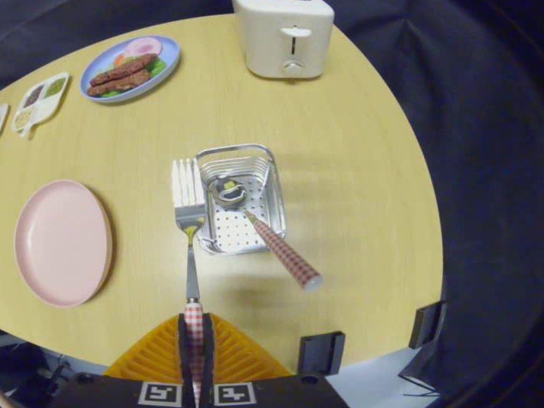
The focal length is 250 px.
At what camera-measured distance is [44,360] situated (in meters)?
0.716

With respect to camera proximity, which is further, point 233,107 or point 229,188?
point 233,107

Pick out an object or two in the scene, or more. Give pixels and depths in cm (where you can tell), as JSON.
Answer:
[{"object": "pink plate", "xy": [64, 242], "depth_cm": 25.4}, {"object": "spoon", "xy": [269, 235]}, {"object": "metal fork", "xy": [189, 216], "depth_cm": 17.8}, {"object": "wire cutlery holder", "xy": [276, 193]}, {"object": "white toaster", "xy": [284, 30]}, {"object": "small divided dish", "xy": [41, 102], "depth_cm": 29.2}]

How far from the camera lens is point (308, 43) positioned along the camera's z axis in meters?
0.259

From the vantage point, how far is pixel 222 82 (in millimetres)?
347

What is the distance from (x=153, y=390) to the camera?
47 mm

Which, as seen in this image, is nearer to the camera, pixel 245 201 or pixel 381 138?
pixel 245 201

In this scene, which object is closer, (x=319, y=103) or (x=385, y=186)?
(x=385, y=186)

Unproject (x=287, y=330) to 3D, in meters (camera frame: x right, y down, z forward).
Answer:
(0.029, 0.172, 0.258)

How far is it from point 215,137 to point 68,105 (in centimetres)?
33.0

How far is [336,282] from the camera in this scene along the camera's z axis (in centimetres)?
27.8

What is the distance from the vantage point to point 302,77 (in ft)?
1.181

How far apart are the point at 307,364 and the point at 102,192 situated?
1.260 feet

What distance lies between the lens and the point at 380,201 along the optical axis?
0.310 m

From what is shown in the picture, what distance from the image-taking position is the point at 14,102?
12.03 inches

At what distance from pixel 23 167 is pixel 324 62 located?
581mm

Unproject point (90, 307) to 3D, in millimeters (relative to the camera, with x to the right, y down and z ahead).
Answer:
(-240, 169, 240)

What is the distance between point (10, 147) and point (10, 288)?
14.07 inches
